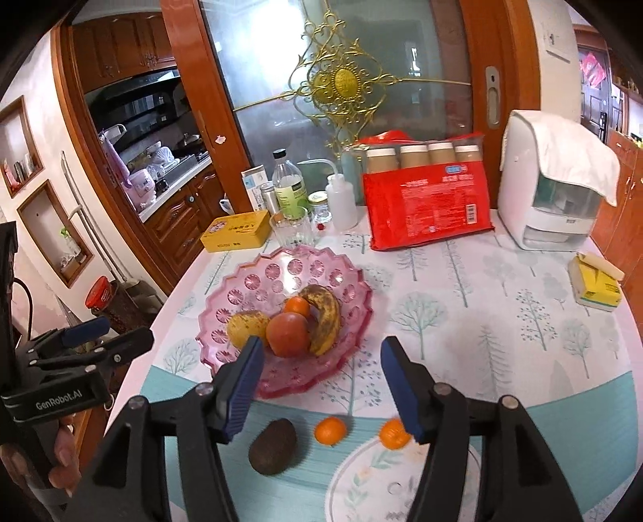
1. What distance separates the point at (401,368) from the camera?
I'd estimate 91 mm.
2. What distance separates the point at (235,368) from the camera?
I'd estimate 92 mm.
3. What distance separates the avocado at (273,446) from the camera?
I'd estimate 233 mm.
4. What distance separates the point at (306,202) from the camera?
I'd estimate 585 mm.
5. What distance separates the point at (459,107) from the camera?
I'd estimate 415 mm.
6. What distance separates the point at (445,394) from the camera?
I'd estimate 71 mm.
